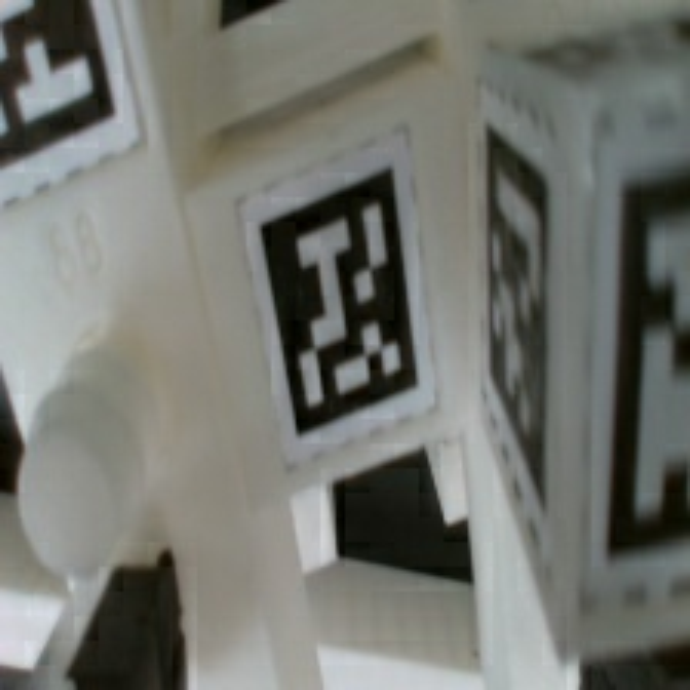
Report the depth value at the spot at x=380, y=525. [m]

About 0.205 meters.

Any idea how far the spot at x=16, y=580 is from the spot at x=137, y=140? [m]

About 0.155 meters.

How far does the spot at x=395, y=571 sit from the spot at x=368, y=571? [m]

About 0.012 meters.

